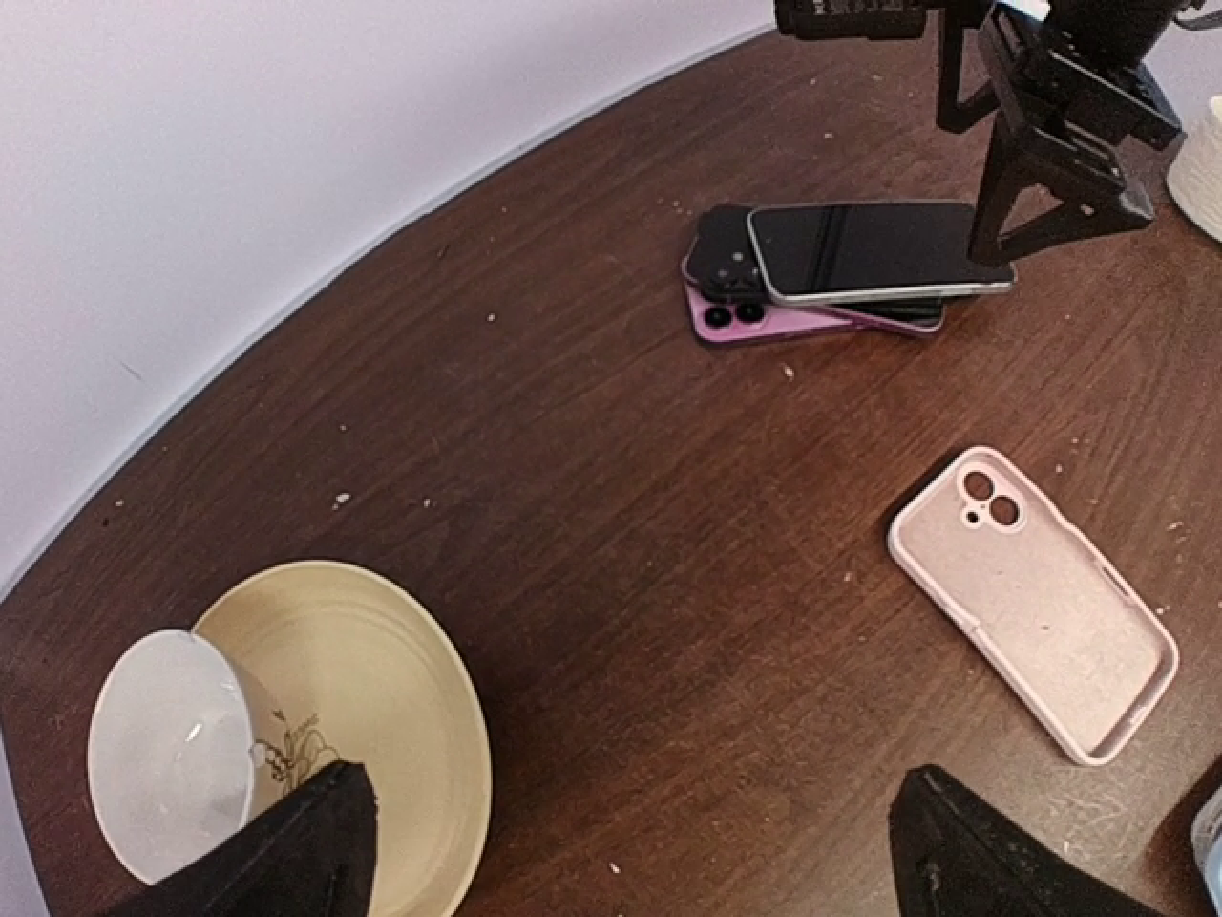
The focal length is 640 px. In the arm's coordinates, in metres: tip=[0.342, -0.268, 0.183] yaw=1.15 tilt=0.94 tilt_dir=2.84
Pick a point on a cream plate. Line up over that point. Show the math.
Cream plate: at (367, 677)
Spot straight below the gripper: (702, 806)
Gap right in the image ≈ -0.155 m
Gap up in the image ≈ 0.053 m
Image right, in the arm's axes = (cos(yaw), sin(yaw)) = (cos(1.15), sin(1.15)) = (0.408, 0.913)
Image up, in the arm's axes = (-sin(yaw), cos(yaw)) = (-0.913, 0.408)
Move = gap right × image right + gap up × image up = -0.155 × (0.408, 0.913) + 0.053 × (-0.913, 0.408) = (-0.112, -0.120) m
Target = tip + move = (0.342, -0.268) + (-0.112, -0.120) = (0.230, -0.388) m
Length of the move = √((-0.112)² + (-0.120)²) = 0.164 m
Already lined up (within 0.02 m)? 0.164 ≥ 0.02, so no
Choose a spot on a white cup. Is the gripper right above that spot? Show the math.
White cup: at (184, 730)
Spot straight below the gripper: (702, 806)
Gap right in the image ≈ -0.247 m
Gap up in the image ≈ 0.012 m
Image right, in the arm's axes = (cos(yaw), sin(yaw)) = (cos(1.15), sin(1.15)) = (0.408, 0.913)
Image up, in the arm's axes = (-sin(yaw), cos(yaw)) = (-0.913, 0.408)
Move = gap right × image right + gap up × image up = -0.247 × (0.408, 0.913) + 0.012 × (-0.913, 0.408) = (-0.112, -0.221) m
Target = tip + move = (0.342, -0.268) + (-0.112, -0.221) = (0.230, -0.489) m
Length of the move = √((-0.112)² + (-0.221)²) = 0.248 m
Lined up (within 0.02 m)? 0.248 ≥ 0.02, so no
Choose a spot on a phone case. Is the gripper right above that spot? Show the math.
Phone case: at (1033, 593)
Spot straight below the gripper: (702, 806)
Gap right in the image ≈ 0.156 m
Gap up in the image ≈ 0.079 m
Image right, in the arm's axes = (cos(yaw), sin(yaw)) = (cos(1.15), sin(1.15)) = (0.408, 0.913)
Image up, in the arm's axes = (-sin(yaw), cos(yaw)) = (-0.913, 0.408)
Move = gap right × image right + gap up × image up = 0.156 × (0.408, 0.913) + 0.079 × (-0.913, 0.408) = (-0.008, 0.175) m
Target = tip + move = (0.342, -0.268) + (-0.008, 0.175) = (0.334, -0.093) m
Length of the move = √((-0.008)² + 0.175²) = 0.175 m
Lined up (within 0.02 m)? 0.175 ≥ 0.02, so no
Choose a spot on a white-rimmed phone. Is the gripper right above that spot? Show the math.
White-rimmed phone: at (825, 256)
Spot straight below the gripper: (702, 806)
Gap right in the image ≈ 0.080 m
Gap up in the image ≈ 0.256 m
Image right, in the arm's axes = (cos(yaw), sin(yaw)) = (cos(1.15), sin(1.15)) = (0.408, 0.913)
Image up, in the arm's axes = (-sin(yaw), cos(yaw)) = (-0.913, 0.408)
Move = gap right × image right + gap up × image up = 0.080 × (0.408, 0.913) + 0.256 × (-0.913, 0.408) = (-0.201, 0.177) m
Target = tip + move = (0.342, -0.268) + (-0.201, 0.177) = (0.141, -0.091) m
Length of the move = √((-0.201)² + 0.177²) = 0.268 m
Lined up (within 0.02 m)? 0.268 ≥ 0.02, so no
